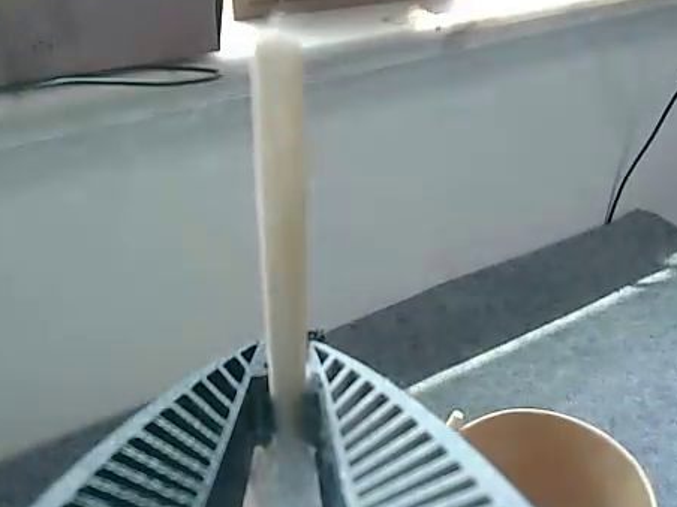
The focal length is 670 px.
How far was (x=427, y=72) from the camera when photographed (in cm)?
51.5

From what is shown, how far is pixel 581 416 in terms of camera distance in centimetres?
50.2

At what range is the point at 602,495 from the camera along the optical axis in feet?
0.82

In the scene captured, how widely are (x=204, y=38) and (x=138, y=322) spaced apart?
213 mm

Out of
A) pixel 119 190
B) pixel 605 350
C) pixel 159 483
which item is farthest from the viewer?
pixel 605 350

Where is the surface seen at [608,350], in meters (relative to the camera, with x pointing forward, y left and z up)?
(0.563, -0.219, -0.079)

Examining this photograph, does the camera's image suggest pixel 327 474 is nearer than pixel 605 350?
Yes

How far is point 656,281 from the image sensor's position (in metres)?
0.64

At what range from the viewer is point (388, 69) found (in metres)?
0.49

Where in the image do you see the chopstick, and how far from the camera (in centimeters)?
(280,189), 10.7 centimeters

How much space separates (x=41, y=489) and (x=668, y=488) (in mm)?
419

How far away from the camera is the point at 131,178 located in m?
0.43

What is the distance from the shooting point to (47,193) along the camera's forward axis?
16.10 inches

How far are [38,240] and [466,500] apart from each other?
0.39m

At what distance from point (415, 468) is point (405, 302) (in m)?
0.54

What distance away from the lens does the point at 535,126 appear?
1.997 feet

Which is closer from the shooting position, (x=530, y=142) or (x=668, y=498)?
(x=668, y=498)

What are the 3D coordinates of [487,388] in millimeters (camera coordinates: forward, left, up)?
(531, -115, -104)

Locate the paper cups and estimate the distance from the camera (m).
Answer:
(565, 489), 0.264 m
